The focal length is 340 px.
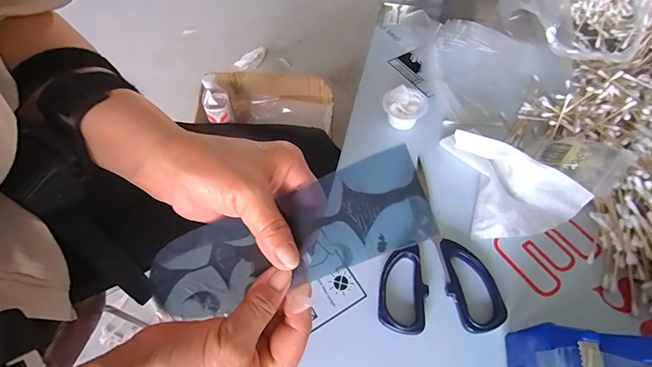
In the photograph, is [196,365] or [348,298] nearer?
[196,365]

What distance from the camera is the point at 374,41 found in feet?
1.79

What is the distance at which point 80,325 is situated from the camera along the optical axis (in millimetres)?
342

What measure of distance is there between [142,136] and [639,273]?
43.4 centimetres

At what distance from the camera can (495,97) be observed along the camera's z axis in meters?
0.46

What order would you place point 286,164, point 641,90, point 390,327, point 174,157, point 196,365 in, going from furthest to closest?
point 641,90, point 390,327, point 286,164, point 174,157, point 196,365

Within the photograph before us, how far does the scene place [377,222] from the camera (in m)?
0.21

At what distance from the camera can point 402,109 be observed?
42.5cm

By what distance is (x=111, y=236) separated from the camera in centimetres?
30.9

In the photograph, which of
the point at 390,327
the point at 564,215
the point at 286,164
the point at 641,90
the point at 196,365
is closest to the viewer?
the point at 196,365

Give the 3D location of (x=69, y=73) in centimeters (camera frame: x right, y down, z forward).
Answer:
(-17.9, -7.7, 24.0)

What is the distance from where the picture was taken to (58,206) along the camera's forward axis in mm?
270

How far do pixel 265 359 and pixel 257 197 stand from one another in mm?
97

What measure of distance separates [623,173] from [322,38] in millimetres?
1215

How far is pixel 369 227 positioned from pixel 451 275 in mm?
153

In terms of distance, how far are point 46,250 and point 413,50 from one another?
498mm

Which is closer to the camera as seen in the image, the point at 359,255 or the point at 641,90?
the point at 359,255

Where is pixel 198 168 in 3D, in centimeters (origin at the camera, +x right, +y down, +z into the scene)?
(-7.7, -0.9, 20.8)

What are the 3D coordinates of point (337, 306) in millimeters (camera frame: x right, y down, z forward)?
(11, 115, 321)

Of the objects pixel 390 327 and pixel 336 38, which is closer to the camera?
pixel 390 327

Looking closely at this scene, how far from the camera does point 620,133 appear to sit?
1.237ft

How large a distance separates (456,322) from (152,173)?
278 millimetres

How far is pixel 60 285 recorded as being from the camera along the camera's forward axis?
0.27 metres
